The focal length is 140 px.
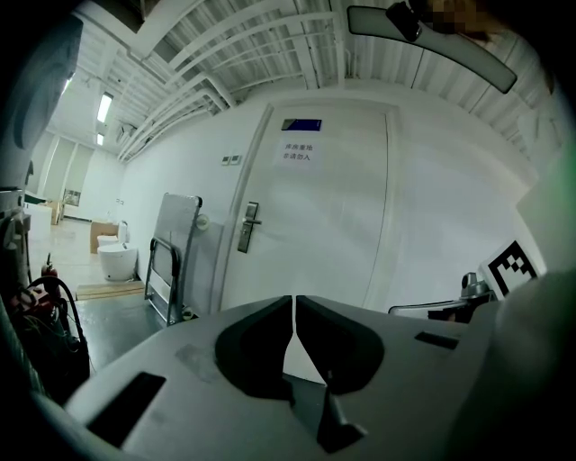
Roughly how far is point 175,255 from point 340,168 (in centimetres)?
122.7

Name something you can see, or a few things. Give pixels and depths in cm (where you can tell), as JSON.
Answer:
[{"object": "marker cube", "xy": [511, 266]}, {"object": "small blue plate", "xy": [301, 124], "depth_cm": 82.4}, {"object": "white paper notice", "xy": [298, 154], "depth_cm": 80.6}, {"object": "white door", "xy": [342, 233], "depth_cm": 69.5}]

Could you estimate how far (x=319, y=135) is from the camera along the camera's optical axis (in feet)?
2.568

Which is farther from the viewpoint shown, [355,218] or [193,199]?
[193,199]

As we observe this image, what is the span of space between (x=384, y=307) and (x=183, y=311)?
4.973 ft

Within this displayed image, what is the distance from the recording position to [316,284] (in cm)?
69.6

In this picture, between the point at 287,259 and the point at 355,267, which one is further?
the point at 287,259

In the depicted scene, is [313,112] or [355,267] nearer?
[355,267]

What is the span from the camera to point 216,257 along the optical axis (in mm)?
928

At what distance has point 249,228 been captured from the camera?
834 mm

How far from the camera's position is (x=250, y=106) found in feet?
3.416

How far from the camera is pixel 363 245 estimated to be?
660 mm

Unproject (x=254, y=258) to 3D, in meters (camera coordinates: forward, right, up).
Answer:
(0.810, -0.220, -0.176)

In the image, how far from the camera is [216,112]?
120.6cm

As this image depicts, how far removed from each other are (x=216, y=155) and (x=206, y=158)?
0.137 m

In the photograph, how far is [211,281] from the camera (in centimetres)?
92.5

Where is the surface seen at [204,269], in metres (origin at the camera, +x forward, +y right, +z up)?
(0.955, -0.677, -0.313)

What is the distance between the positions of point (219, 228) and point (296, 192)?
0.628 meters
